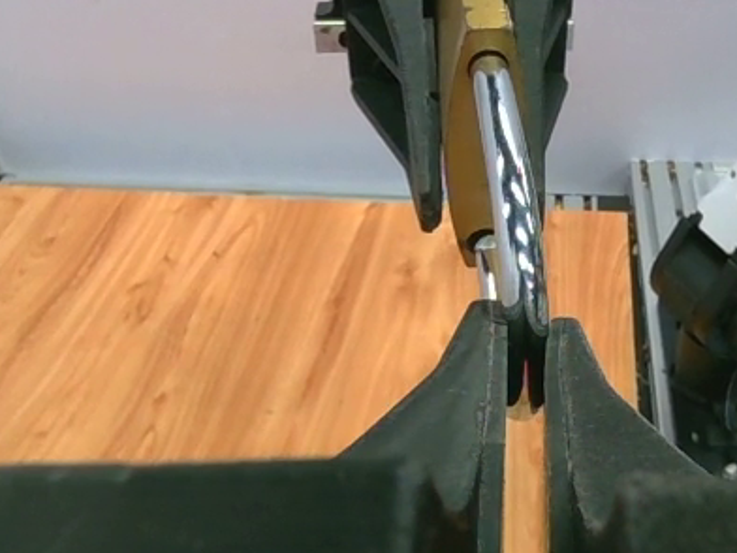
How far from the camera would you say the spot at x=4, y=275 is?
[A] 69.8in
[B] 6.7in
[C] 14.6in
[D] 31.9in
D
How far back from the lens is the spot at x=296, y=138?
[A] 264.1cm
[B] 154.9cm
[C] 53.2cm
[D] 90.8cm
D
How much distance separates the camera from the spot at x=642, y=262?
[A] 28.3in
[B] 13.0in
A
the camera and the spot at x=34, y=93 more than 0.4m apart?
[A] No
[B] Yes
B
